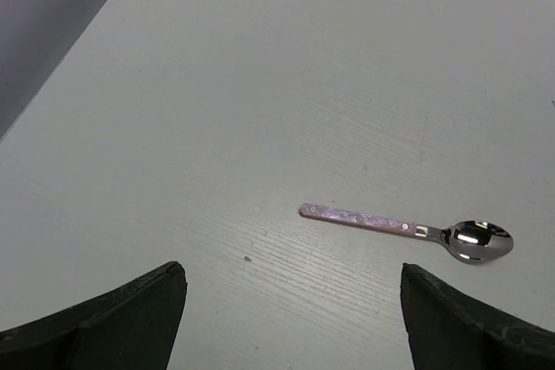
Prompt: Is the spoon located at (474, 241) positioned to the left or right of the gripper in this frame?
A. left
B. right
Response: B

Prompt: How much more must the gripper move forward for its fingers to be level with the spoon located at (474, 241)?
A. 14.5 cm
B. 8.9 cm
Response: A

